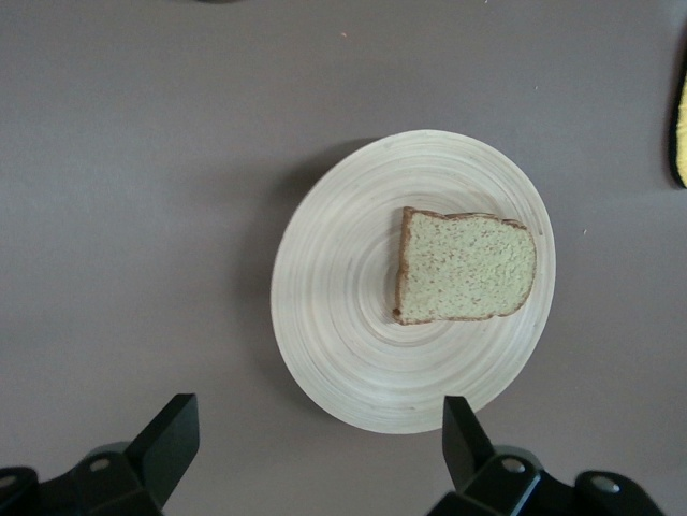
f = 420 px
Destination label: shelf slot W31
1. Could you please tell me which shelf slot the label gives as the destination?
The label gives shelf slot W31 as the destination.
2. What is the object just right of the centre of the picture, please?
A slice of bread
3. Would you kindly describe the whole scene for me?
A slice of bread rests on a round, pale plate with a ringed pattern, set on a plain grey surface. Two black gripper fingers reach in from the bottom of the view. Part of a yellow item with a dark edge shows at the right side, and a few tiny crumbs are scattered about.
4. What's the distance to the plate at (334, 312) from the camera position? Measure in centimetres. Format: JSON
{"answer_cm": 40.7}
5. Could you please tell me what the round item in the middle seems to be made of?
Pale wood or bamboo
